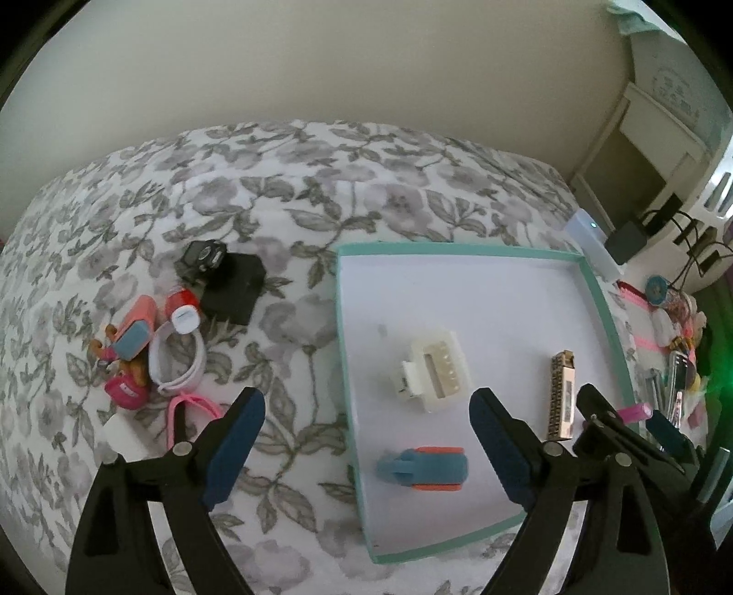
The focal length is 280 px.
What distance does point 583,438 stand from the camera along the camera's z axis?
0.097m

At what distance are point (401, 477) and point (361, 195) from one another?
0.264 m

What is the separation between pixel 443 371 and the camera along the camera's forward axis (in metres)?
0.183

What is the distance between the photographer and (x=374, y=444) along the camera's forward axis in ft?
0.600

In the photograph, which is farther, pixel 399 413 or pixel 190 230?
pixel 190 230

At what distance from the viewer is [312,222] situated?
264 mm

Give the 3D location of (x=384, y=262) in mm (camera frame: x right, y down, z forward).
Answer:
(17, -45, 241)

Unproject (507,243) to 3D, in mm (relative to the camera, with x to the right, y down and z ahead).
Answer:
(164, -82, 288)

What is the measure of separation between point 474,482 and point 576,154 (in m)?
0.640

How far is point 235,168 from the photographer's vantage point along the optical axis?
0.297 m

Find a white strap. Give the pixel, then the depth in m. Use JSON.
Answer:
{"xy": [179, 361], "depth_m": 0.192}

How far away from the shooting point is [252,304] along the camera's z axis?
215 mm

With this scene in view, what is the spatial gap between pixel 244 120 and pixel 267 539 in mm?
568

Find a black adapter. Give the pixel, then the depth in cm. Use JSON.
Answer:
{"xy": [233, 288], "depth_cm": 19.8}

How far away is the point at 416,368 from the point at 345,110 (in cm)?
42.8

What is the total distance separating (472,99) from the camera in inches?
13.73

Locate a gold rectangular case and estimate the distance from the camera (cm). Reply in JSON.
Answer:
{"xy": [562, 396], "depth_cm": 19.1}

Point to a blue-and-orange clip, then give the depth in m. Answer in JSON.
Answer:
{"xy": [425, 469], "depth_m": 0.116}

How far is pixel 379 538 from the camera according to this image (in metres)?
0.152

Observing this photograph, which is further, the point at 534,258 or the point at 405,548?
the point at 534,258

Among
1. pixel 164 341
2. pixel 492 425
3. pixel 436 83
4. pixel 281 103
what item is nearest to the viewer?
pixel 492 425
